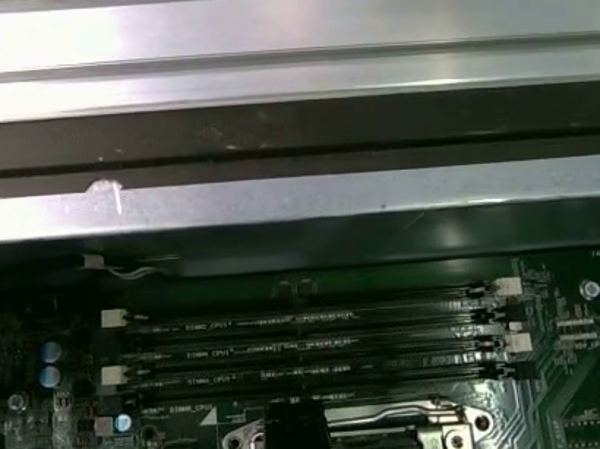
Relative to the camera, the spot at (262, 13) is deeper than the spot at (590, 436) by 4.6 centimetres.
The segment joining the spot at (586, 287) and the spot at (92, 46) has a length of 24.2 centimetres.
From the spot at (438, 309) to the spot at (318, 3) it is 15.6 centimetres.
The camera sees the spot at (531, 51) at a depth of 28.3 centimetres.
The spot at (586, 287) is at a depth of 24.2 centimetres.
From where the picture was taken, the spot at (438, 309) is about 23.5 centimetres away.
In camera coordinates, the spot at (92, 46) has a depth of 26.8 centimetres.
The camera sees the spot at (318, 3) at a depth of 28.1 centimetres.
